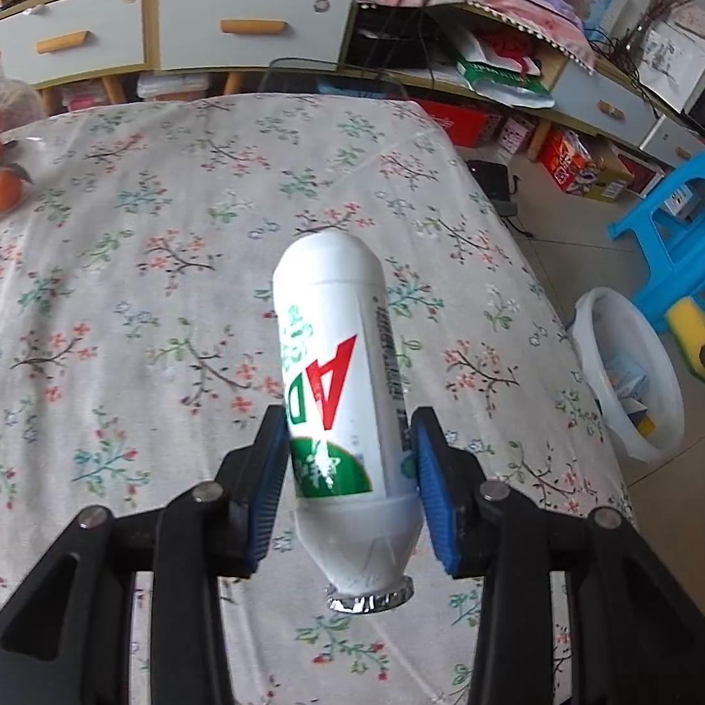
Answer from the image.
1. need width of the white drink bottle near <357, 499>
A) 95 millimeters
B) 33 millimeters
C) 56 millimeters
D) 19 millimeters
B)
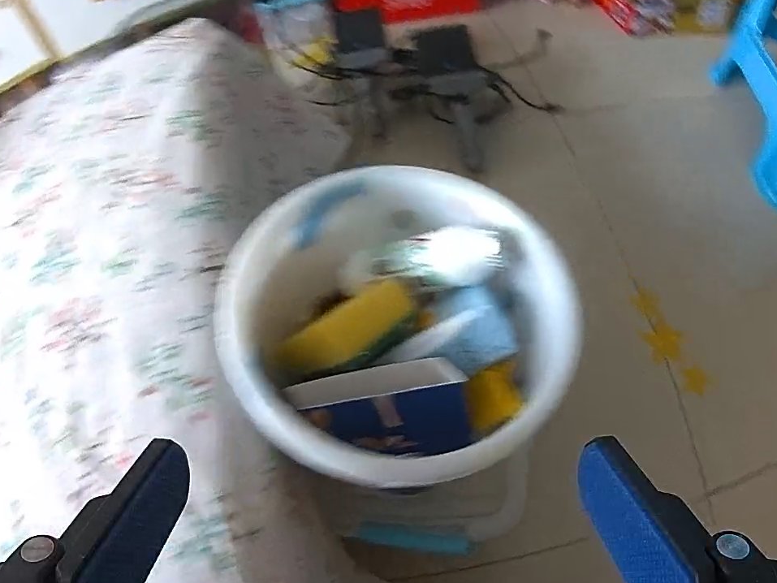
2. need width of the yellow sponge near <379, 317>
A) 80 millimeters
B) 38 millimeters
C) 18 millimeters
B)
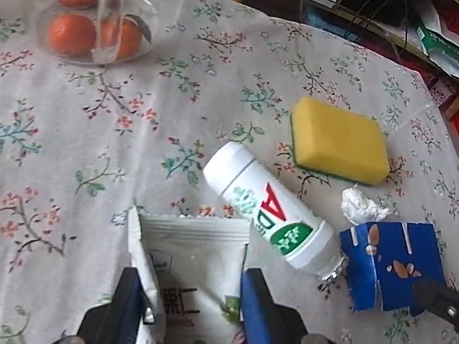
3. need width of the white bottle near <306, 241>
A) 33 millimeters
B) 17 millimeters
A)
